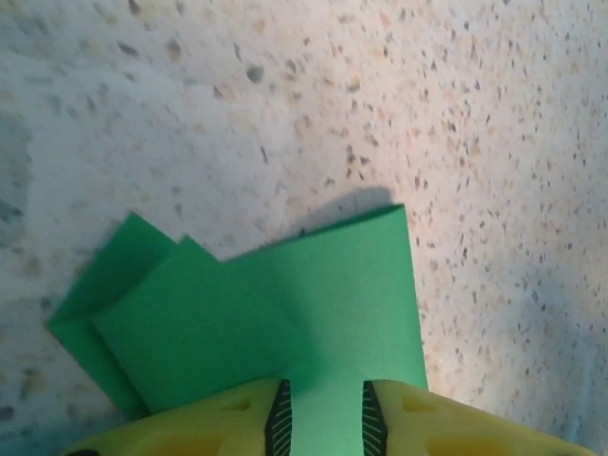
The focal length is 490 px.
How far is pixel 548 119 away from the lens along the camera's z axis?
0.15 m

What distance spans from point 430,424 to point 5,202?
0.220 feet

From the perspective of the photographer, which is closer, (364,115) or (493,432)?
(493,432)

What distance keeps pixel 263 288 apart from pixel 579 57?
5.81 inches

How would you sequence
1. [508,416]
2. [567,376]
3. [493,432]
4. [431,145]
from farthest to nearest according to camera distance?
[567,376] > [508,416] > [431,145] > [493,432]

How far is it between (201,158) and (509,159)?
0.323 feet

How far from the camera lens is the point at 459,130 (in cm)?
12.7

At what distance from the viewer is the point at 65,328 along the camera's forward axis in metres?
0.07

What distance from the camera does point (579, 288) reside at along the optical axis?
7.06 inches

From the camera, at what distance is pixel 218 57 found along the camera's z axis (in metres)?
0.08

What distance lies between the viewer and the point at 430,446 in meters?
0.07

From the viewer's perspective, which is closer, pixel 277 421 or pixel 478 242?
pixel 277 421

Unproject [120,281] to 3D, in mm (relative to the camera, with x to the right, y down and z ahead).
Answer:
(-28, 8, 77)

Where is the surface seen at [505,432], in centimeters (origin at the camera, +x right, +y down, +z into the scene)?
(2.8, 2.9, 6.8)

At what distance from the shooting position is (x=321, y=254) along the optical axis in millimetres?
95

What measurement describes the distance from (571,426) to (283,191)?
163 millimetres

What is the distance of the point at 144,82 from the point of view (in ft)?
0.25

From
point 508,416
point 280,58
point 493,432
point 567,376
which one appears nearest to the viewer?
point 493,432

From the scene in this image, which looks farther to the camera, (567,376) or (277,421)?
(567,376)

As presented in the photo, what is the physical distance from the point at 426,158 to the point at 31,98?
0.280 feet

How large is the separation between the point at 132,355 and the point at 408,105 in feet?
0.26

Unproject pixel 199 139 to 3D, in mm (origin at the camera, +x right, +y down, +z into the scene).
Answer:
(-18, -15, 83)

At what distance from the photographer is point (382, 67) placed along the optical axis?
10.8cm
